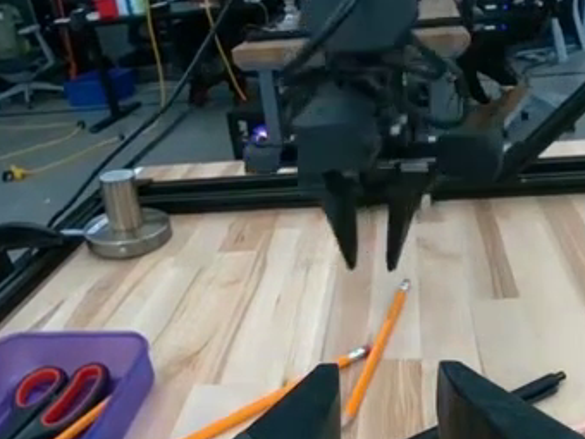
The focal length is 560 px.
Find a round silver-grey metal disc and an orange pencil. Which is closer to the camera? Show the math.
Round silver-grey metal disc: pixel (119, 245), depth ≈ 61.3 cm
Orange pencil: pixel (405, 284), depth ≈ 52.3 cm
Compare the depths: 52.3 < 61.3
Answer: orange pencil
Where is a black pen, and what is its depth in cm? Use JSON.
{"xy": [542, 386], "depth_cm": 38.6}
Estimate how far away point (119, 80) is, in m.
4.140
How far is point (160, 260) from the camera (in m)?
0.613
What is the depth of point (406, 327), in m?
0.468
